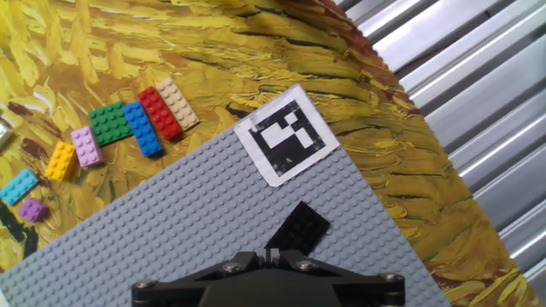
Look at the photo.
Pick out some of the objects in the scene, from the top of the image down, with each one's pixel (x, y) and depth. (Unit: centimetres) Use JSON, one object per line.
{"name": "yellow lego brick", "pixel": [168, 89], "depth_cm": 34.2}
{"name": "red lego brick", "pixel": [150, 100], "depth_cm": 33.6}
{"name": "blue lego brick", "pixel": [136, 116], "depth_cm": 33.4}
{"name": "green lego brick", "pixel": [109, 124], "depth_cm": 34.0}
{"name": "black and white marker", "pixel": [287, 136], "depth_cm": 33.7}
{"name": "purple lego brick", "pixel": [89, 153], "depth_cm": 33.1}
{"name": "yellow lego brick", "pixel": [60, 165], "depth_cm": 32.9}
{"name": "blue lego brick", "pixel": [23, 182], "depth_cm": 33.5}
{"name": "gray lego baseplate", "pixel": [213, 204], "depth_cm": 33.3}
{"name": "purple lego brick", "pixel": [31, 210], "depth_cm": 32.6}
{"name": "black lego brick", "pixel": [304, 228], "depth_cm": 32.5}

